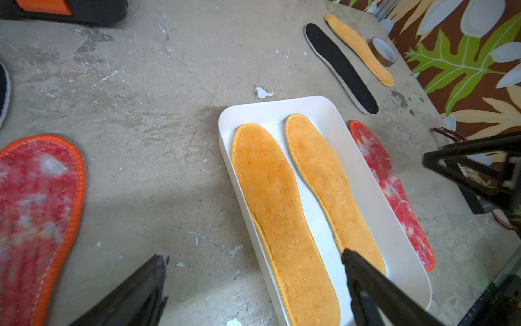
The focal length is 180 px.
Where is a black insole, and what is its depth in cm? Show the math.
Location: (324, 45)
Edges: (306, 25), (378, 110)
Size in the image = sqrt((378 - 306)**2 + (110 - 25)**2) = 111 px
Real size ~ 23.5 cm
Depth = focal length * real size / size in the image = 180 * 23.5 / 111 = 38.1 cm
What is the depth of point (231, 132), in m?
0.235
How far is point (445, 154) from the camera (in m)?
0.201
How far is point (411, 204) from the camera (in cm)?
31.8
